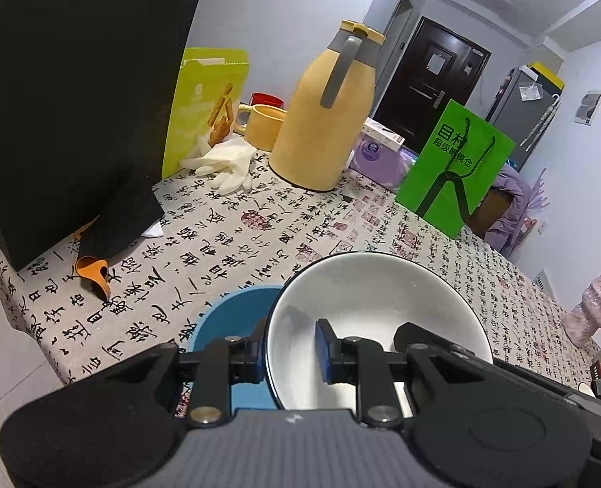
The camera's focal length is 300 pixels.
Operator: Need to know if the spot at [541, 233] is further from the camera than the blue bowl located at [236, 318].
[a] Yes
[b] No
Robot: [a]
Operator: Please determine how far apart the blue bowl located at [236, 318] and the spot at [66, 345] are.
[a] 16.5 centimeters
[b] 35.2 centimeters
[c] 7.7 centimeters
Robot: [a]
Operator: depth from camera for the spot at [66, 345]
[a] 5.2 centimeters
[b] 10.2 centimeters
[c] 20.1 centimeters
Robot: [c]
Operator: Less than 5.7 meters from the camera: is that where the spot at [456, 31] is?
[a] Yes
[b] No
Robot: [a]
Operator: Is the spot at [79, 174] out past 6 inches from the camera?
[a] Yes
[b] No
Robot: [a]
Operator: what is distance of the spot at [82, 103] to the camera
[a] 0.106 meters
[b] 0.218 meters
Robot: [b]
